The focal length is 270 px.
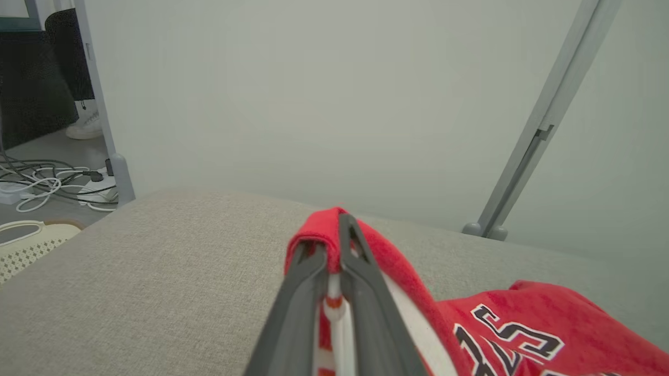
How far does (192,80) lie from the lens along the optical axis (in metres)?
0.615

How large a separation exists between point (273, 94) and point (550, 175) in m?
0.647

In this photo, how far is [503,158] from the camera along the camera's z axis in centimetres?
59.4

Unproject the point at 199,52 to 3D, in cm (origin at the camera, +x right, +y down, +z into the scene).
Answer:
(-28.4, -28.5, 58.6)

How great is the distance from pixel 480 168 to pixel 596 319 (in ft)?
1.450

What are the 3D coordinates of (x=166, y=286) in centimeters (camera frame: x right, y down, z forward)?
(-14.8, 8.7, 23.5)

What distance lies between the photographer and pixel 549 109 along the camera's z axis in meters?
0.546

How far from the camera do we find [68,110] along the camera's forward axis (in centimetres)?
139.0

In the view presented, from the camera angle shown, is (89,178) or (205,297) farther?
(89,178)

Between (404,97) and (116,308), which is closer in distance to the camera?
(116,308)

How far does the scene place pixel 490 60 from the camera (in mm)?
518

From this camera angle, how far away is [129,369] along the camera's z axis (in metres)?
0.171

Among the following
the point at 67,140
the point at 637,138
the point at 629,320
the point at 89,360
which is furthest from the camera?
the point at 67,140

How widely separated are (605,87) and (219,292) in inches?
29.48

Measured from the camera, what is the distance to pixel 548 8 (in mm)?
469

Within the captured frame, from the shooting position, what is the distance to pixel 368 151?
0.629m

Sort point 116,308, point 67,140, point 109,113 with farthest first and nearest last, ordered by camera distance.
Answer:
point 67,140, point 109,113, point 116,308

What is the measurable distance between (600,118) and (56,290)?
877 mm

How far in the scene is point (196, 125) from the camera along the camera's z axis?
2.174 feet

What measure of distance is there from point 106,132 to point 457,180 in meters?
0.894

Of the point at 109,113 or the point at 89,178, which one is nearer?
the point at 109,113

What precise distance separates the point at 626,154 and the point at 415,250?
0.594 m

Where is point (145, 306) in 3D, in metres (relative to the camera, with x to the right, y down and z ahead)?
(-0.154, 0.097, 0.215)
